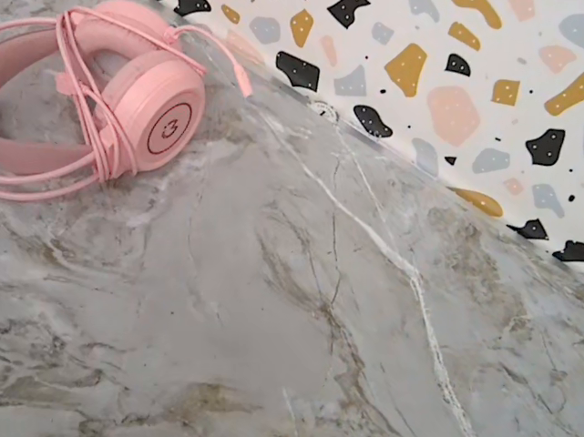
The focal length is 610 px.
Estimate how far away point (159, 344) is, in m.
0.458
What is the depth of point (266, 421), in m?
0.439
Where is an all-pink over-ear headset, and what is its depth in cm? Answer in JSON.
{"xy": [139, 116], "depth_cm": 48.8}
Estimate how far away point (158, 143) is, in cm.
52.8
